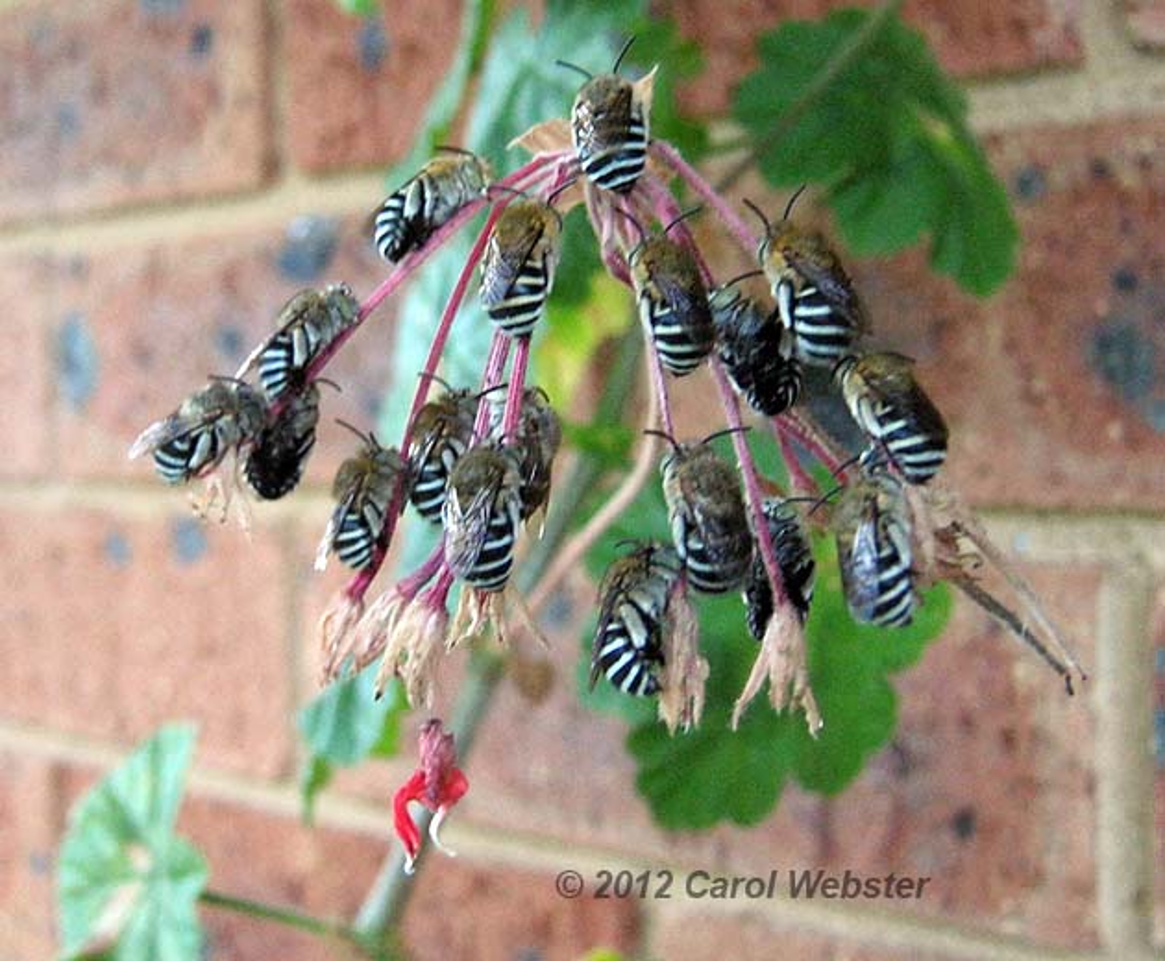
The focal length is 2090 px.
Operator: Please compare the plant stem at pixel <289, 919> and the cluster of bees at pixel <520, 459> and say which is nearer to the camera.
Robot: the cluster of bees
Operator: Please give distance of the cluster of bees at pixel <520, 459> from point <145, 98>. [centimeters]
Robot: roughly 19.9 cm
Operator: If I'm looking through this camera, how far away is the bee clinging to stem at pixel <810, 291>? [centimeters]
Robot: roughly 15.8 cm
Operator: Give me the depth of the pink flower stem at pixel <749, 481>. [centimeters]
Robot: roughly 16.3 cm
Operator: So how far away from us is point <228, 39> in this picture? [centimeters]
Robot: roughly 32.5 cm
